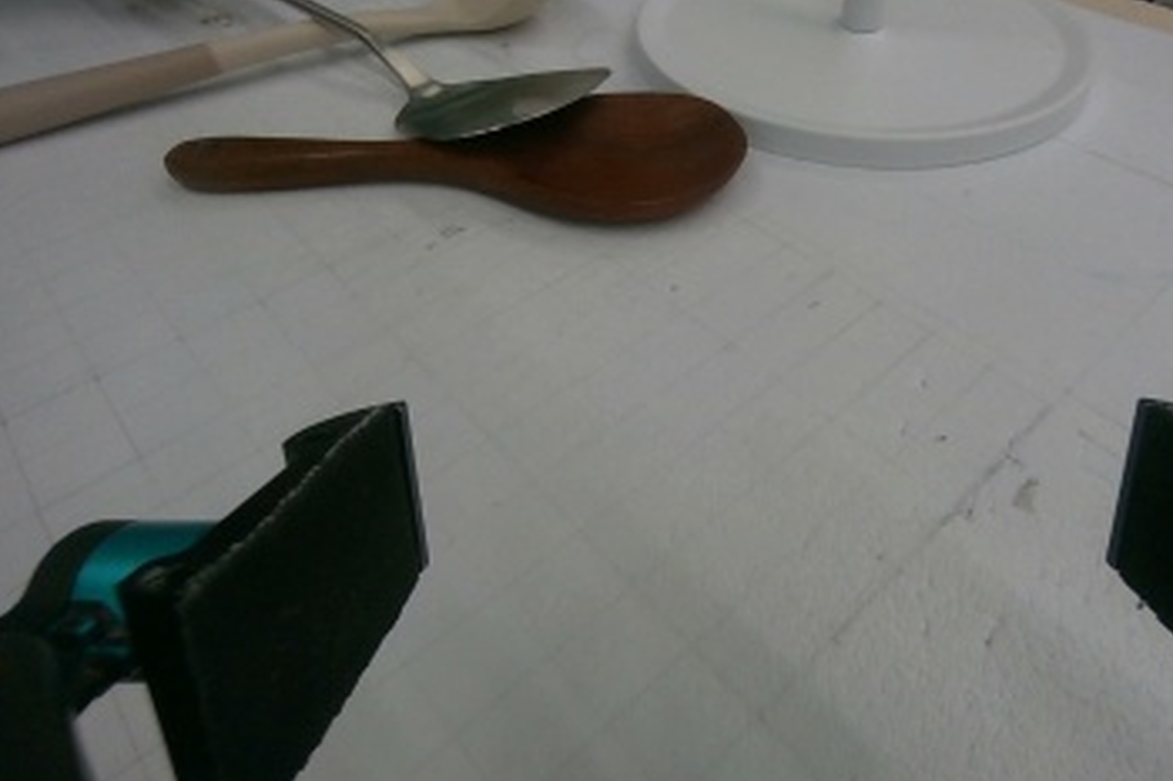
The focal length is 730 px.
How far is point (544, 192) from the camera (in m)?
0.247
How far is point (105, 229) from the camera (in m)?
0.256
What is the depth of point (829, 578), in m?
0.169
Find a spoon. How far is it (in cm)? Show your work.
Pixel: (631, 155)
Opposite edges: (165, 159), (742, 159)
Apparent span = 742 - 165 = 577 px
Real span ~ 20.8 cm
Distance = focal length * real span / apparent span = 730 * 20.8 / 577 = 26.3 cm
